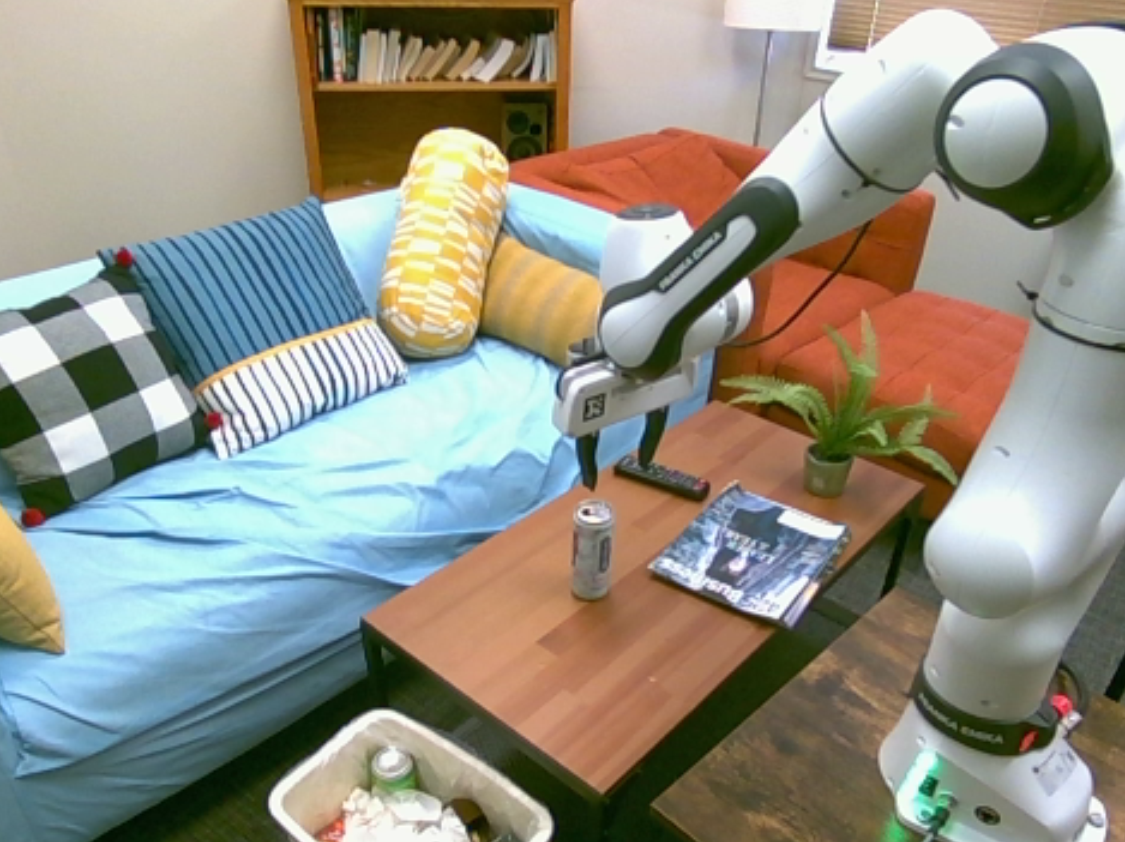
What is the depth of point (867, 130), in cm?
74.0
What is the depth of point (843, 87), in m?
0.755
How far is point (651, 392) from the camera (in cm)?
114.4
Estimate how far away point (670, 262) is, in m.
0.873
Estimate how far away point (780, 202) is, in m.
0.792
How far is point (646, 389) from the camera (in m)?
1.137
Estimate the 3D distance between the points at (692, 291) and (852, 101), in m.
0.203
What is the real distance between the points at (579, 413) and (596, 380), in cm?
4.3
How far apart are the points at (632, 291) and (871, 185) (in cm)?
23.6
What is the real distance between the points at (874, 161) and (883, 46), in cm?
8.2
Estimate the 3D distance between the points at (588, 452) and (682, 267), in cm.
33.2
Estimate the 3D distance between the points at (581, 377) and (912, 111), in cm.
45.5
